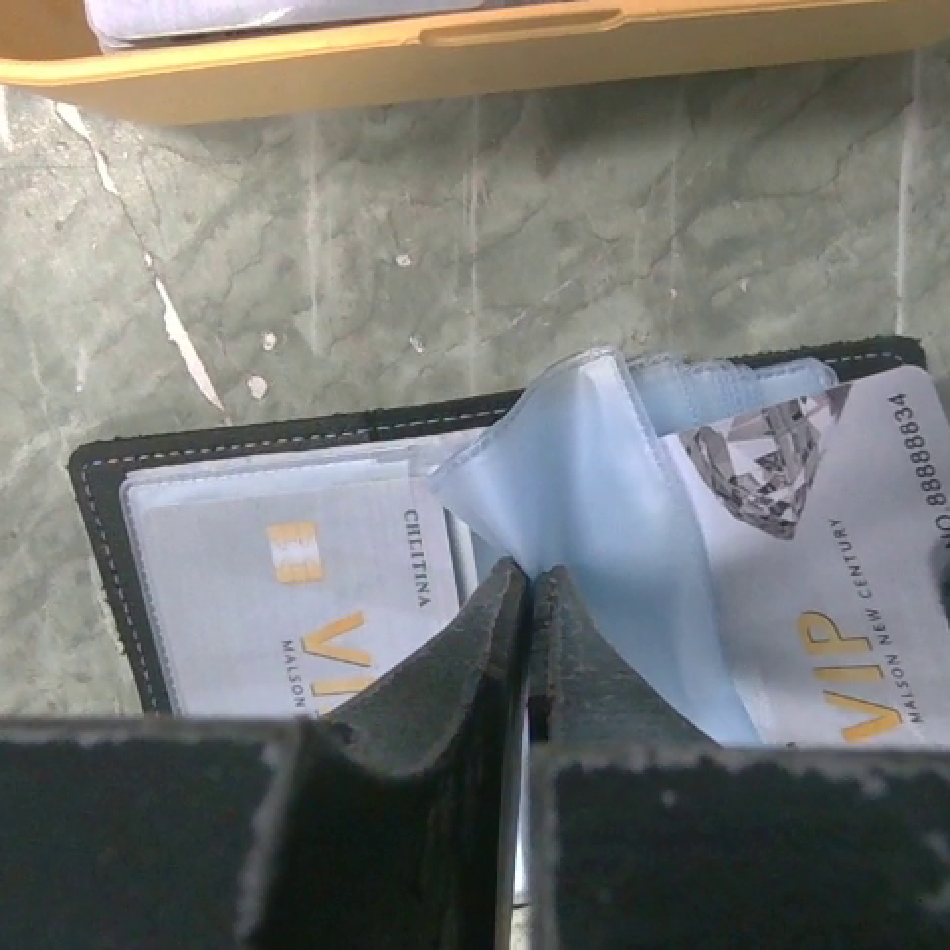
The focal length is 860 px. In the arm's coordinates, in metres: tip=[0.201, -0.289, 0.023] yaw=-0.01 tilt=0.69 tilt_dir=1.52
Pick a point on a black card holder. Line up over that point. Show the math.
Black card holder: pixel (99, 537)
Where the gripper would land: (537, 553)
Offset right in the image ≈ -0.085 m
Offset up in the image ≈ 0.003 m
Image right, in the arm's axes = (cos(yaw), sin(yaw)) = (cos(-0.01), sin(-0.01)) = (1.000, -0.010)
Image up, in the arm's axes = (-sin(yaw), cos(yaw)) = (0.010, 1.000)
Move = offset right × image right + offset up × image up = -0.085 × (1.000, -0.010) + 0.003 × (0.010, 1.000) = (-0.085, 0.004) m
New position = tip + move = (0.201, -0.289) + (-0.085, 0.004) = (0.116, -0.285) m
Distance to move = √((-0.085)² + 0.004²) = 0.085 m
Already lined up (within 0.02 m)? 0.085 ≥ 0.02, so no
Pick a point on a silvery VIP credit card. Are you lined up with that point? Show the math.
Silvery VIP credit card: pixel (270, 596)
Where the gripper would land: (537, 553)
Offset right in the image ≈ -0.051 m
Offset up in the image ≈ -0.008 m
Image right, in the arm's axes = (cos(yaw), sin(yaw)) = (cos(-0.01), sin(-0.01)) = (1.000, -0.010)
Image up, in the arm's axes = (-sin(yaw), cos(yaw)) = (0.010, 1.000)
Move = offset right × image right + offset up × image up = -0.051 × (1.000, -0.010) + (-0.008) × (0.010, 1.000) = (-0.051, -0.007) m
New position = tip + move = (0.201, -0.289) + (-0.051, -0.007) = (0.150, -0.296) m
Distance to move = √((-0.051)² + (-0.007)²) = 0.051 m
Lined up (within 0.02 m)? 0.051 ≥ 0.02, so no
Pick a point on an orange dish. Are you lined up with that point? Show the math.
Orange dish: pixel (430, 68)
Where the gripper would land: (537, 553)
Offset right in the image ≈ -0.015 m
Offset up in the image ≈ 0.079 m
Image right, in the arm's axes = (cos(yaw), sin(yaw)) = (cos(-0.01), sin(-0.01)) = (1.000, -0.010)
Image up, in the arm's axes = (-sin(yaw), cos(yaw)) = (0.010, 1.000)
Move = offset right × image right + offset up × image up = -0.015 × (1.000, -0.010) + 0.079 × (0.010, 1.000) = (-0.014, 0.079) m
New position = tip + move = (0.201, -0.289) + (-0.014, 0.079) = (0.187, -0.210) m
Distance to move = √((-0.014)² + 0.079²) = 0.080 m
Lined up (within 0.02 m)? 0.080 ≥ 0.02, so no
